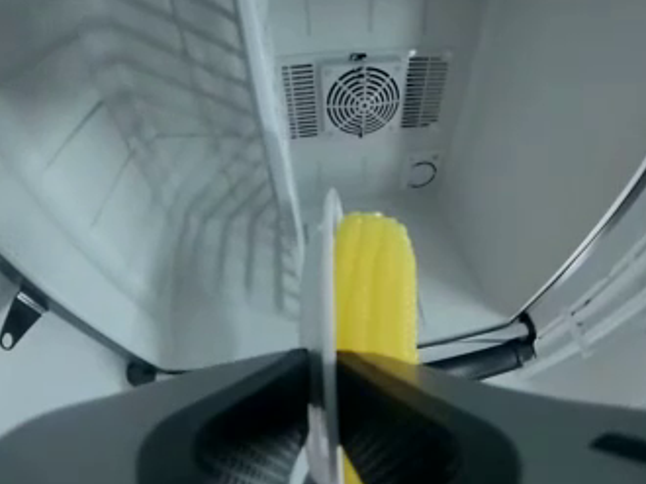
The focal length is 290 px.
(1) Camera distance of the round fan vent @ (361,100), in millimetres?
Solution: 308
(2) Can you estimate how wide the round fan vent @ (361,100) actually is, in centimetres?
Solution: 8.2
